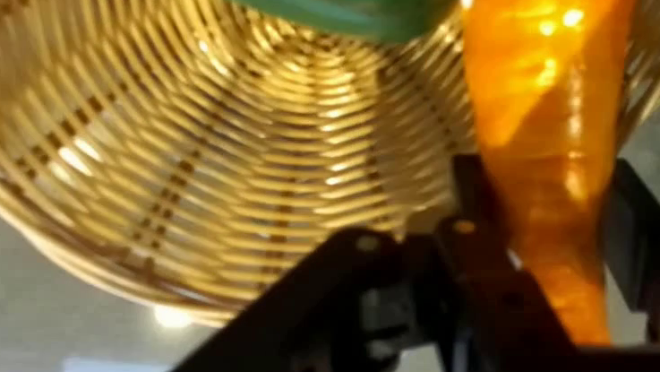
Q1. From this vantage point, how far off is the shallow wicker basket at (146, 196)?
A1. Roughly 177 millimetres from the viewpoint.

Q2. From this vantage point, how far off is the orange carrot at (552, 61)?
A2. Roughly 129 millimetres from the viewpoint.

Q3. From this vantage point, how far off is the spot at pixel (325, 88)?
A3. Roughly 197 millimetres from the viewpoint.

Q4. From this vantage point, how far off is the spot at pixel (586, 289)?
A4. Roughly 138 millimetres from the viewpoint.

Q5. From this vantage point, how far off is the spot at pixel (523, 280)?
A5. Roughly 101 millimetres from the viewpoint.

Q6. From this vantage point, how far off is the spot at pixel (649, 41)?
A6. Roughly 151 millimetres from the viewpoint.

